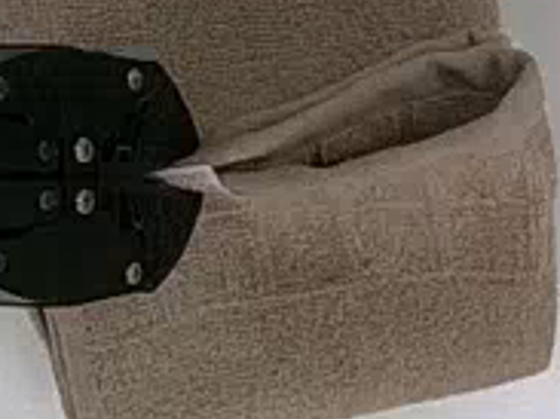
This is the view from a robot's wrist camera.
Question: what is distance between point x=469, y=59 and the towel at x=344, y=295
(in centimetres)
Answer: 9.1 centimetres

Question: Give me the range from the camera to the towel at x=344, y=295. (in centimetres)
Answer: 22.9 centimetres

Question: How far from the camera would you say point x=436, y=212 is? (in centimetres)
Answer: 21.6 centimetres

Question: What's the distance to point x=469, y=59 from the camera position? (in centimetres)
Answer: 21.6 centimetres

